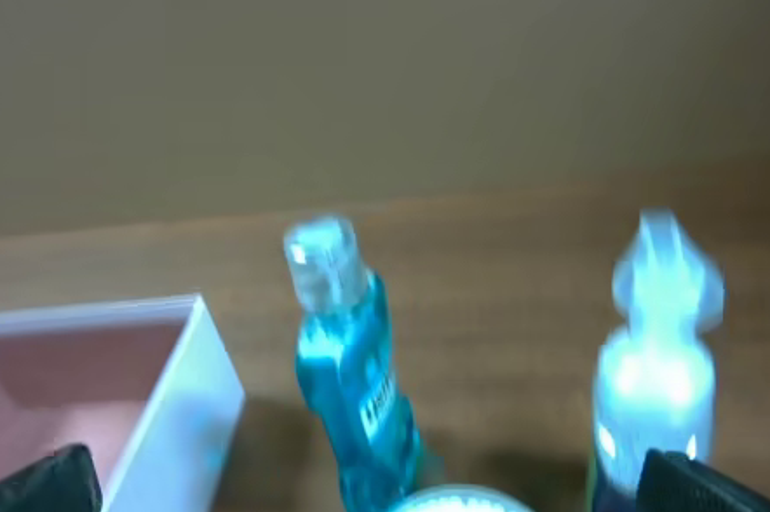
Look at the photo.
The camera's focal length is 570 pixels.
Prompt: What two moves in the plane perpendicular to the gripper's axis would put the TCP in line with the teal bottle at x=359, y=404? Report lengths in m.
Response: Left 0.012 metres, then down 0.094 metres

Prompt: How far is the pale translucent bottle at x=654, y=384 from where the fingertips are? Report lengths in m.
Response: 0.141 metres

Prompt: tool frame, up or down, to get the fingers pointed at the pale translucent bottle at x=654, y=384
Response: Down

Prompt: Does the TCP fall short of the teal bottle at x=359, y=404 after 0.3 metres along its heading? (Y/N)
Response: N

